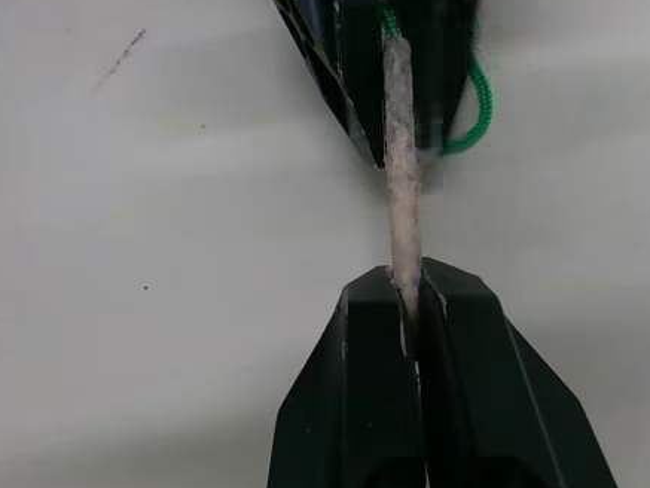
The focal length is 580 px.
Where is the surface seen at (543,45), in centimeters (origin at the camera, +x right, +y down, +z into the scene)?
(5.2, -4.7, 13.5)

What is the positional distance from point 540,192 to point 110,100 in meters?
0.097

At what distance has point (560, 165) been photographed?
0.125 m

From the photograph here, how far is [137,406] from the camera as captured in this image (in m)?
0.111

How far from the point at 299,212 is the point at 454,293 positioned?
2.10 inches

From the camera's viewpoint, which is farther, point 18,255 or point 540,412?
point 18,255

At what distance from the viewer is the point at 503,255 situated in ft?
0.388

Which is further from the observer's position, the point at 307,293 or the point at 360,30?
the point at 307,293

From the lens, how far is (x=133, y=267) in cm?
12.0

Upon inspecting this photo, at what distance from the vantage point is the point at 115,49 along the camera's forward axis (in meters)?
0.137

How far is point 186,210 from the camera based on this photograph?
0.123 m

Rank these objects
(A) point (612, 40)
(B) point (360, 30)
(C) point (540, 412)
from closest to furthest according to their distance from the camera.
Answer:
1. (C) point (540, 412)
2. (B) point (360, 30)
3. (A) point (612, 40)

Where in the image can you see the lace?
(400,198)

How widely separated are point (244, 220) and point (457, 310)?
61 millimetres

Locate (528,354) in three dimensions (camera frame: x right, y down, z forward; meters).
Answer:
(0.024, 0.013, 0.069)

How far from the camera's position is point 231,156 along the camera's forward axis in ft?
0.415

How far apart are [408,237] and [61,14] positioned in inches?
4.08

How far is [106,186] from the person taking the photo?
4.93 inches
